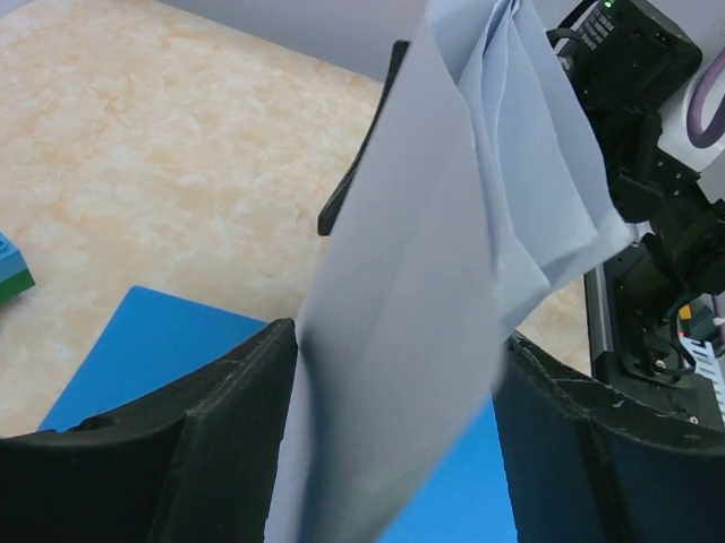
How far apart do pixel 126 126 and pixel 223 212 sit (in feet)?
0.491

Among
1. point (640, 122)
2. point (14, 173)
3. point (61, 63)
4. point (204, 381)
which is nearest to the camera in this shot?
point (204, 381)

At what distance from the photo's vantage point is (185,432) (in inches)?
2.94

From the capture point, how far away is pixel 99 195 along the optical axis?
0.438m

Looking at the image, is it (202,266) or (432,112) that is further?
(202,266)

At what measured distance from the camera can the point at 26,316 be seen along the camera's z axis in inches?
14.02

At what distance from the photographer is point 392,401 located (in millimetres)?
115

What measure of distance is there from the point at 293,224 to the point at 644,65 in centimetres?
30.9

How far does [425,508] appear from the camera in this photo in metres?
0.330

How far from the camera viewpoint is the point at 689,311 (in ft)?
1.695

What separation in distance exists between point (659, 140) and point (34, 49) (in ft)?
2.030

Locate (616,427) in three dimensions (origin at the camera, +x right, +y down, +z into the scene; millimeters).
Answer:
(38, 23, 70)

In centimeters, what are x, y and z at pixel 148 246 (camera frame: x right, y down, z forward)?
(-17.8, -2.1, 41.7)

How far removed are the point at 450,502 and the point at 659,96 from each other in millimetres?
302

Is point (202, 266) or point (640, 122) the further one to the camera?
point (202, 266)

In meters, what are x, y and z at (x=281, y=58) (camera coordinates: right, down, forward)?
(-0.106, -0.282, 0.649)

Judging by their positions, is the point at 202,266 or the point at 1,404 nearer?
the point at 1,404

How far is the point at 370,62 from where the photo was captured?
0.706 meters

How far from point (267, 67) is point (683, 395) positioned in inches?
23.34

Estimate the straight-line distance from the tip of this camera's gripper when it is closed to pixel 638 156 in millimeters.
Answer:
258

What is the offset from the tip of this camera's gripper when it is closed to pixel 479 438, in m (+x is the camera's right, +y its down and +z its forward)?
(0.082, 0.109, 0.222)

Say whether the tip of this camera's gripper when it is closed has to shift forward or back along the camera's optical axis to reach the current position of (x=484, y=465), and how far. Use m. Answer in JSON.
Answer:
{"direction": "forward", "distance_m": 0.209}

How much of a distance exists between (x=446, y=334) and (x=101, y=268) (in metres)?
0.364

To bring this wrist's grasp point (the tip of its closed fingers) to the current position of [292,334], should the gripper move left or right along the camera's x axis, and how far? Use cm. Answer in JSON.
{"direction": "left", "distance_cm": 2.8}

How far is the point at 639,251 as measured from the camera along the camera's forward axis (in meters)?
0.533

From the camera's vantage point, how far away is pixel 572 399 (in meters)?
0.085

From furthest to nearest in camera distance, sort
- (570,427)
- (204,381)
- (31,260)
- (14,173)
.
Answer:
(14,173) → (31,260) → (204,381) → (570,427)
